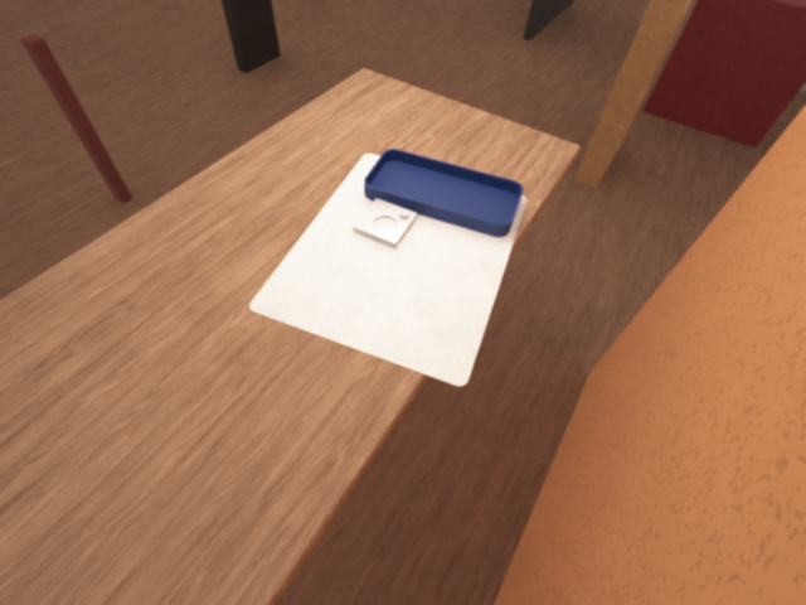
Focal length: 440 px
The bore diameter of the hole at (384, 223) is 4.1cm.
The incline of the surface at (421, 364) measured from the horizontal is 1°.
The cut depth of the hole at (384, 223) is 0.6cm.
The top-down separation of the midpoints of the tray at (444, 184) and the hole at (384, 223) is 14.1cm.
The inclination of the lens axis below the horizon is 53°.
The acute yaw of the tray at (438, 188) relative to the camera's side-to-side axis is 21°.
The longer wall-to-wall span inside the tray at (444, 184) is 26.9cm.
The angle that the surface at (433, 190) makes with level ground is 0°.
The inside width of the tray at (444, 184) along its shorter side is 12.3cm.
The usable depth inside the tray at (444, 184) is 2.4cm.
